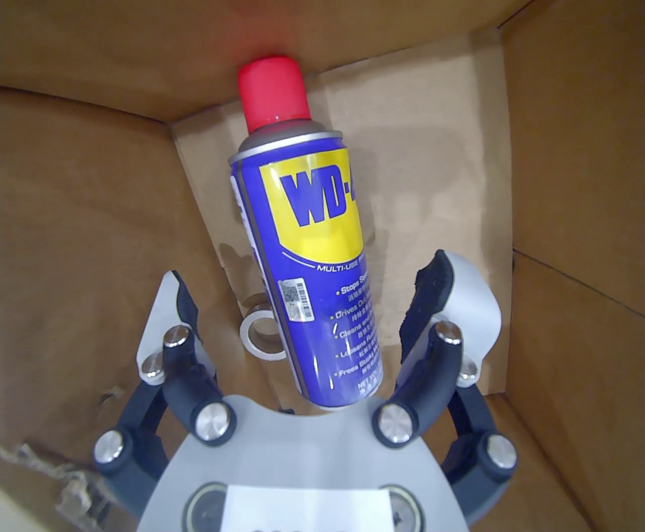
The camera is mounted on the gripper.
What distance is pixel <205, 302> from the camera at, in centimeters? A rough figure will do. 17 centimeters
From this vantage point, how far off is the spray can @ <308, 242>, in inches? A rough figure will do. 5 inches
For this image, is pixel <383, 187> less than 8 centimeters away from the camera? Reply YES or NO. NO
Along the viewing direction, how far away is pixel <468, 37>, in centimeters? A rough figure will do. 13 centimeters
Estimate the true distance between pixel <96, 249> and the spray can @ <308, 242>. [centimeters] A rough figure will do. 9 centimeters
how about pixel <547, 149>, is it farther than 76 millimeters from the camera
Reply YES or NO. YES
